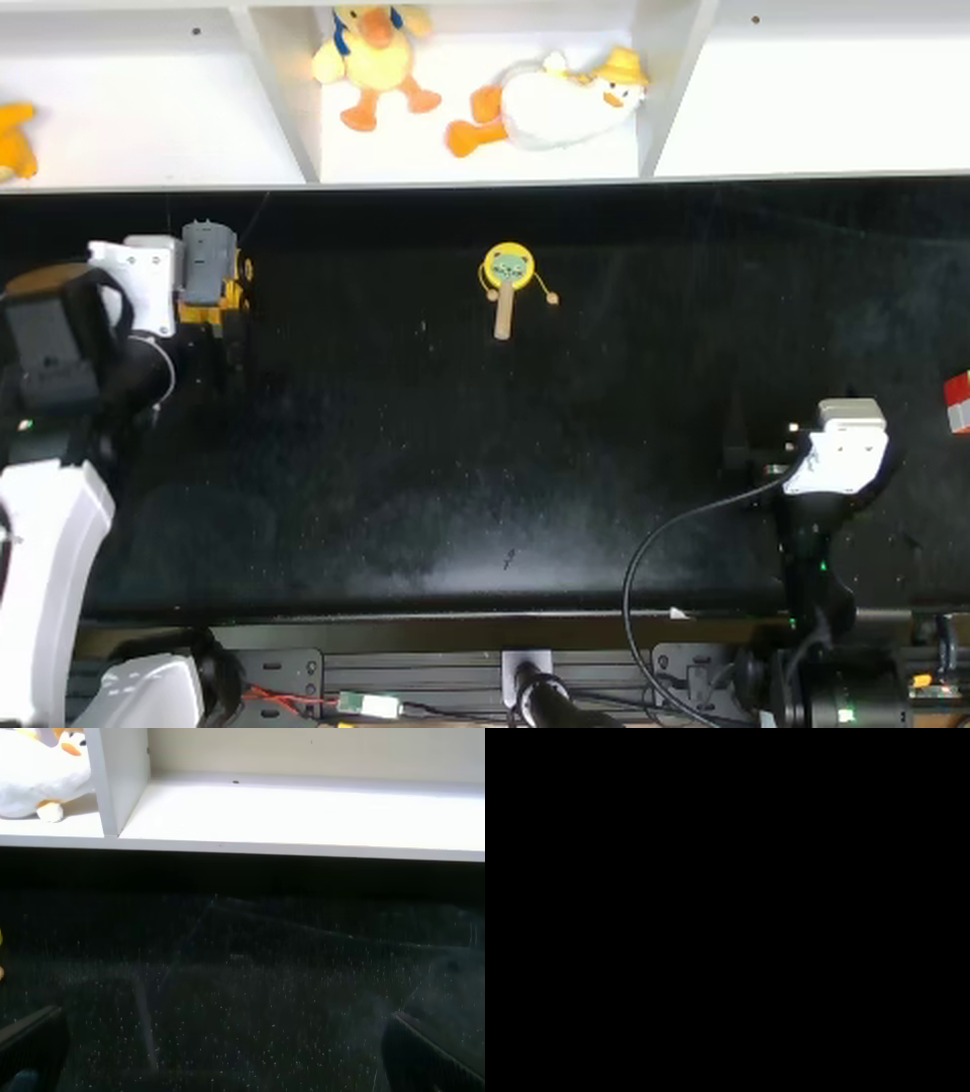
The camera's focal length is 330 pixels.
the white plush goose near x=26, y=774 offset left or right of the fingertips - Left 17.5cm
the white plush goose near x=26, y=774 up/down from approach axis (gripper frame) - Up 4.5cm
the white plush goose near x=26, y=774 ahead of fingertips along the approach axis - 22.8cm
